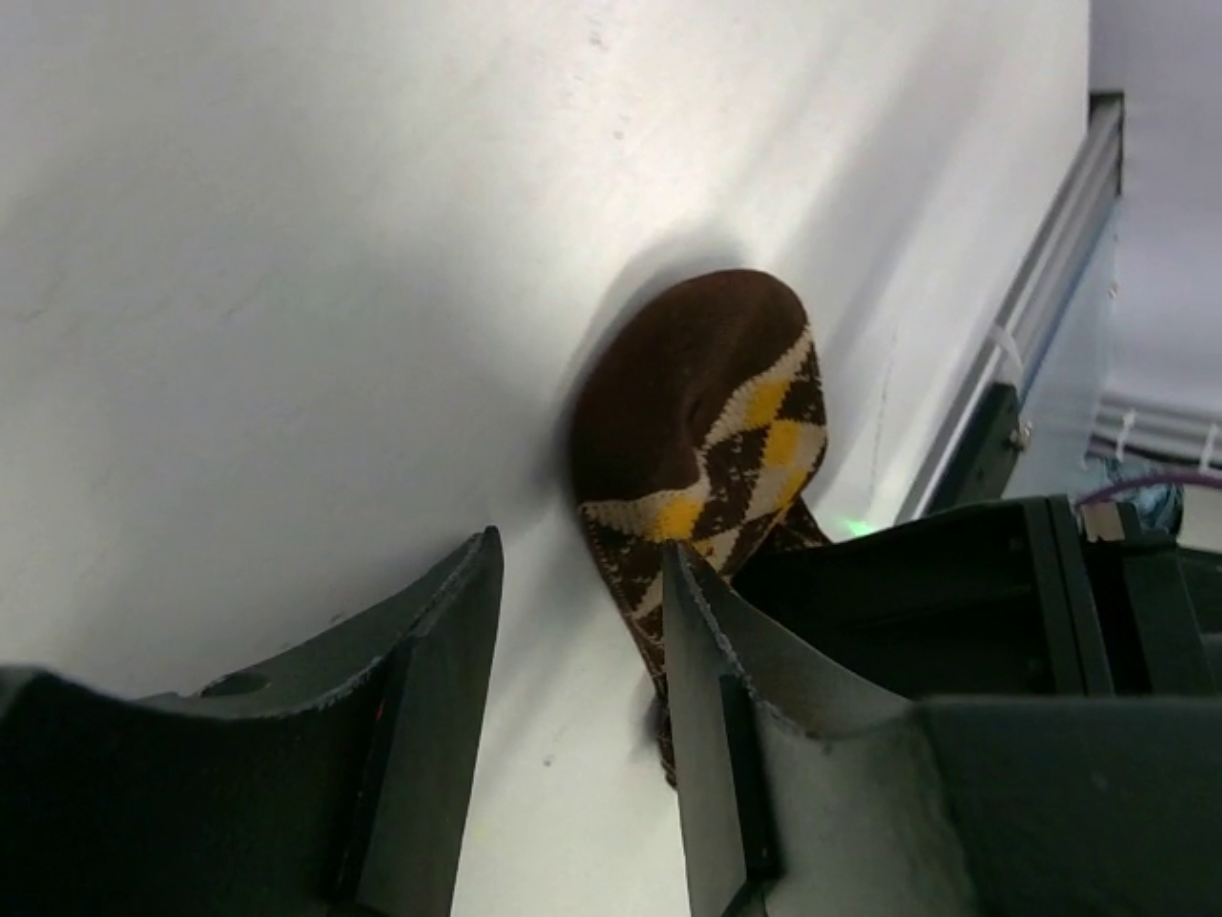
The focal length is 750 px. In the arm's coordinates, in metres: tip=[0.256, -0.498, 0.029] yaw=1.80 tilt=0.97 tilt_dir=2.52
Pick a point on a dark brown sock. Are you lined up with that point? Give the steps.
Dark brown sock: pixel (697, 440)
Where the gripper would land if lowered vertically: (525, 530)
Offset right in the image ≈ 0.037 m
Offset up in the image ≈ 0.016 m
Image right, in the arm's axes = (cos(yaw), sin(yaw)) = (cos(1.80), sin(1.80)) = (-0.227, 0.974)
Image up, in the arm's axes = (-sin(yaw), cos(yaw)) = (-0.974, -0.227)
Move = offset right × image right + offset up × image up = 0.037 × (-0.227, 0.974) + 0.016 × (-0.974, -0.227) = (-0.024, 0.032) m
Goal = tip + move = (0.256, -0.498) + (-0.024, 0.032) = (0.232, -0.466) m
Distance to move = √((-0.024)² + 0.032²) = 0.040 m
Lined up (within 0.02 m)? 0.040 ≥ 0.02, so no
